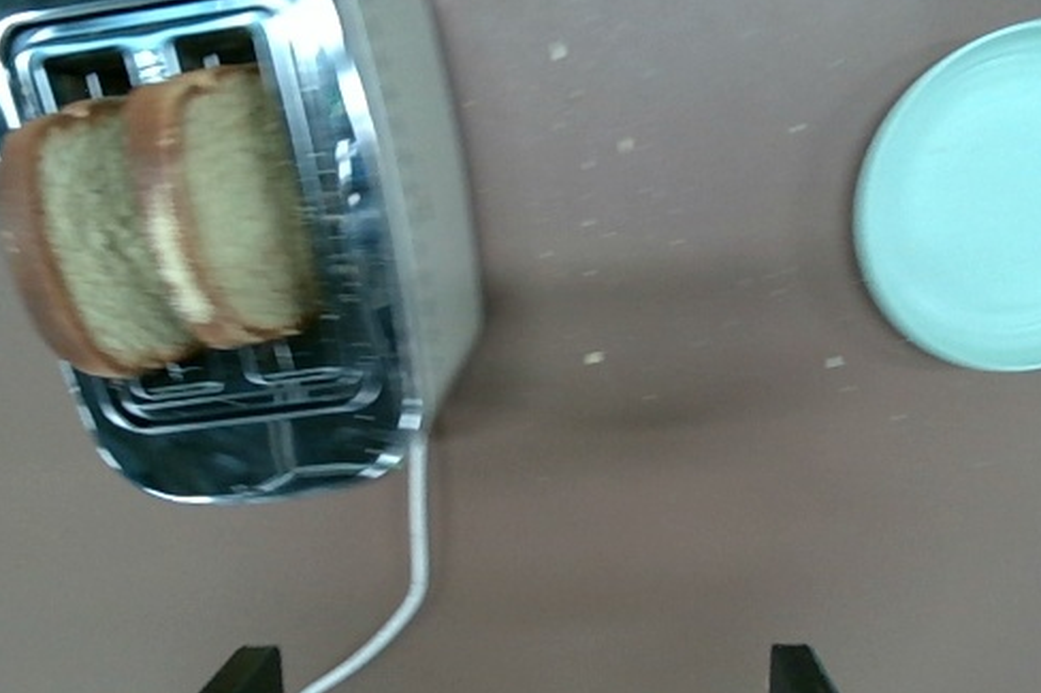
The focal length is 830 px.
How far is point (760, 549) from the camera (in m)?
0.56
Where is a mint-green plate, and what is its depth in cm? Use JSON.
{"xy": [1039, 182], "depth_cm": 47.7}
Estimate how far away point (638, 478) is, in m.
0.55
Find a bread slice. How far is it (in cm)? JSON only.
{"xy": [212, 154], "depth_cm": 29.5}
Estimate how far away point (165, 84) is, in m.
0.29
